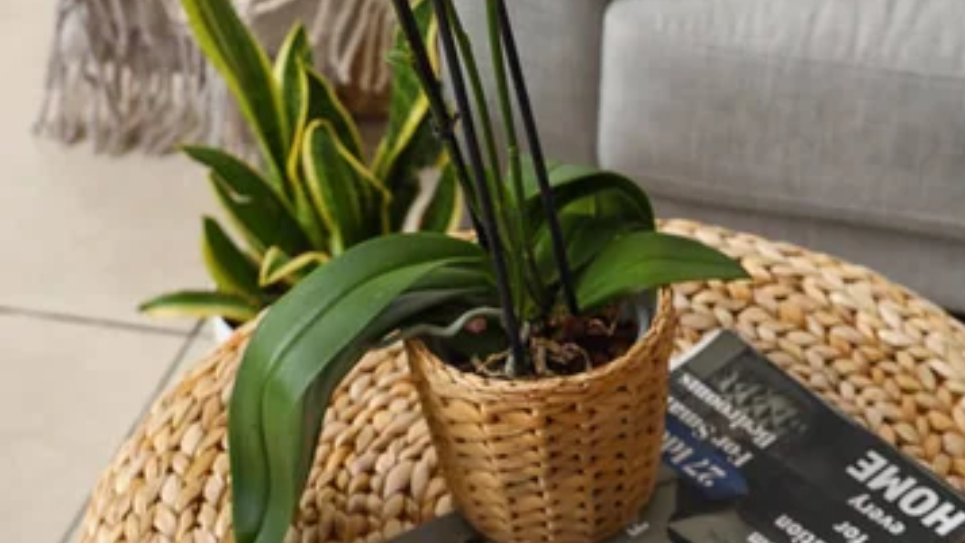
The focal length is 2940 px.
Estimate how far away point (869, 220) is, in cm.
216.5
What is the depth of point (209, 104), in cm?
257.7
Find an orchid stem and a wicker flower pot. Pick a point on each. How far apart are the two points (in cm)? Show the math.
Orchid stem: pixel (501, 14), depth ≈ 149.0 cm
Wicker flower pot: pixel (552, 441), depth ≈ 156.1 cm
Difference in the image plane ≈ 22.9 cm
Depth difference = 156.1 − 149.0 = 7.1 cm
Total distance = √(difference in the image plane² + depth difference²) = √(22.9² + 7.1²) = 24.0 cm
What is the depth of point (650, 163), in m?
2.181
